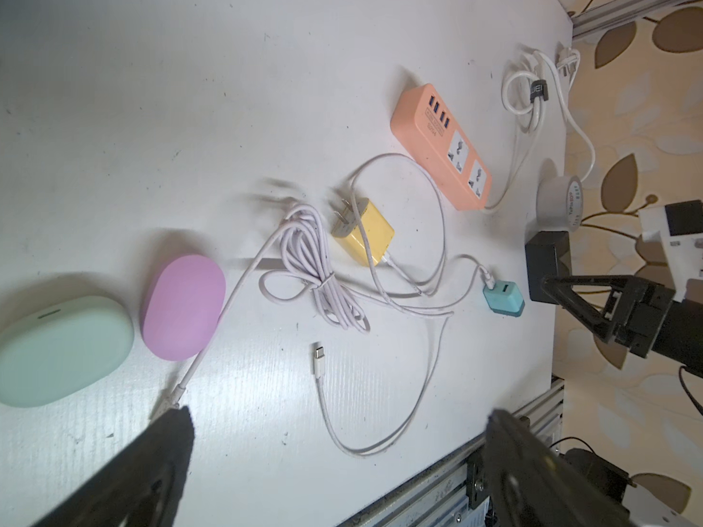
**Question:** To fix the centring error on the teal USB charger block at pixel x=503, y=298, should the camera be rotated right or left?
**Answer:** right

**Question:** Which gripper side, right or left, should face away from the orange power strip for a sideways push, as the camera sees it?
**Answer:** left

**Question:** For the slowest grab of the teal USB charger block at pixel x=503, y=298, should the gripper parked at the left or right edge of the picture be used?
**Answer:** left

